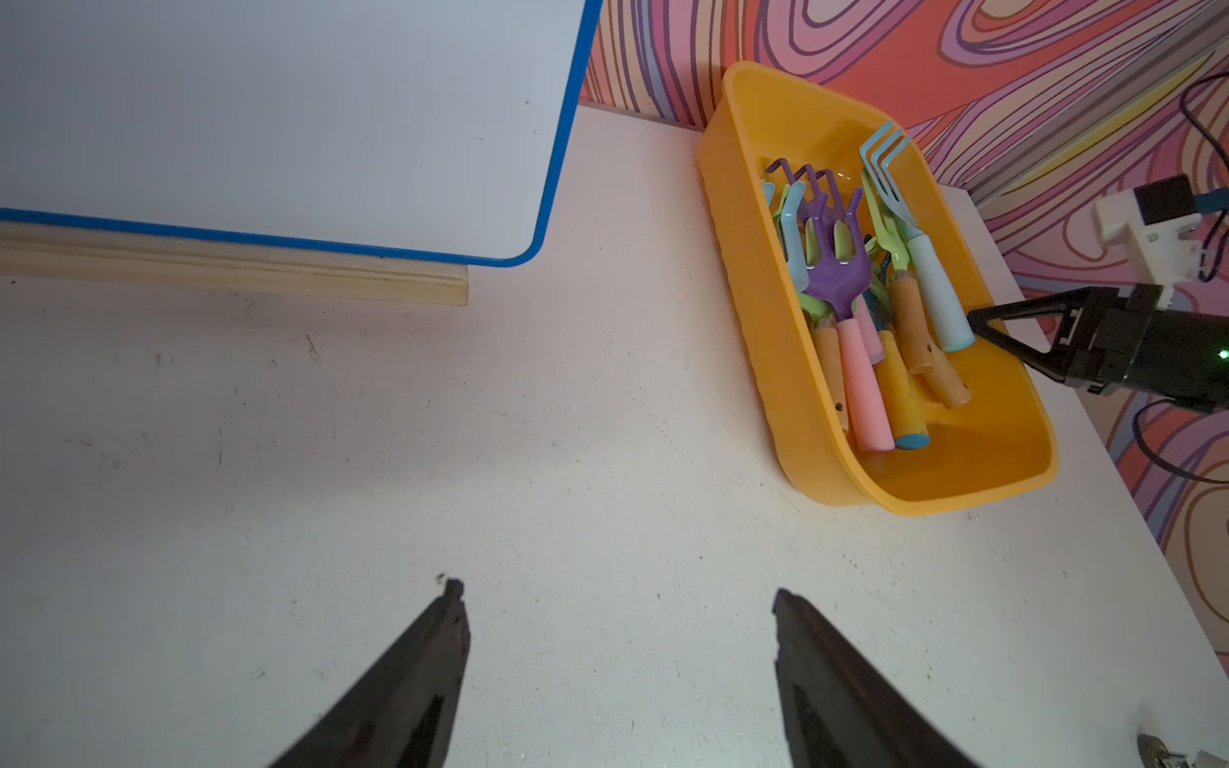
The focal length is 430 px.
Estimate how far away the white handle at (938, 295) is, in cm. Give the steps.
Actual size ≈ 10.7 cm
Edges: (915, 237), (960, 349)
Size in the image = √((960 − 915)² + (349 − 237)²) = 121 px
Distance = focal length × actual size / size in the image = 430 × 10.7 / 121 = 38.0 cm
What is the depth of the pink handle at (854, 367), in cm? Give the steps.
Actual size ≈ 10.4 cm
Edges: (841, 321), (878, 451)
Size in the image = √((878 − 841)² + (451 − 321)²) = 135 px
Distance = focal length × actual size / size in the image = 430 × 10.4 / 135 = 33.1 cm
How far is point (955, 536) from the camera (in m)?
0.357
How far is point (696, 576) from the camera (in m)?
0.257
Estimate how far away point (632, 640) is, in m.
0.231
